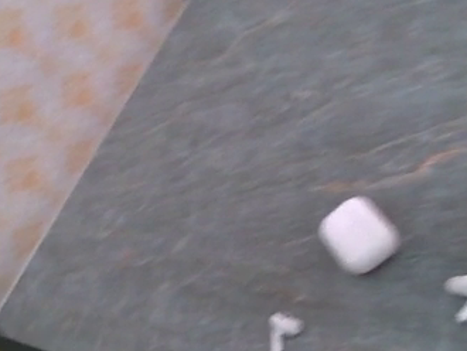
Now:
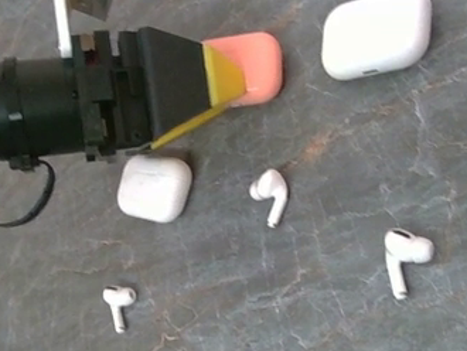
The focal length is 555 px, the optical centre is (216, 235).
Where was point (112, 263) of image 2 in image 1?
[282, 291]
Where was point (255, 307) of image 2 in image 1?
out of view
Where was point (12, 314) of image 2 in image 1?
[163, 296]
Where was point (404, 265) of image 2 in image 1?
out of view
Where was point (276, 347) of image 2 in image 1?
out of view
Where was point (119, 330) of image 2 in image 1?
out of view
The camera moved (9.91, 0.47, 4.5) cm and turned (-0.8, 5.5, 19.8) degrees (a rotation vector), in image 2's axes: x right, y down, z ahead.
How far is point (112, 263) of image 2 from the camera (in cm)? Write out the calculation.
Match in image 1: (282, 291)
Lens distortion: small
Corrected for the turn = (282, 291) rotated by (0.8, -5.5, -19.8) degrees = (243, 267)
Disparity in x = 243 − 112 = 131 px
Pixels from centre = 243 − 216 = 27 px
Depth = (focal length × move right − pixels from centre × move ahead) ÷ disparity = (555 × 9.91 − 27 × 4.5) ÷ 131 = (5500.05 − 121.5) ÷ 131 = 5378.55 ÷ 131 = 41.1 cm
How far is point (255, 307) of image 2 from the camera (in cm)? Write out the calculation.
Match in image 1: out of view, so can't triangulate
Depth by eye ≈ 32.0 cm
